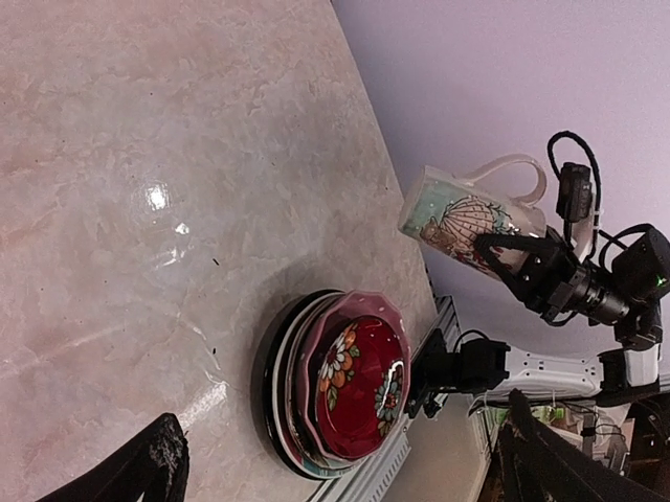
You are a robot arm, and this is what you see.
Reading the photo left to right like a line of English text, do you come to the mug located at (447, 209) after or before the photo's centre?

after

If the gripper swept sideways toward the mug located at (447, 209), which of its sides, left or right, would the gripper reach last, as seen from the camera?

right

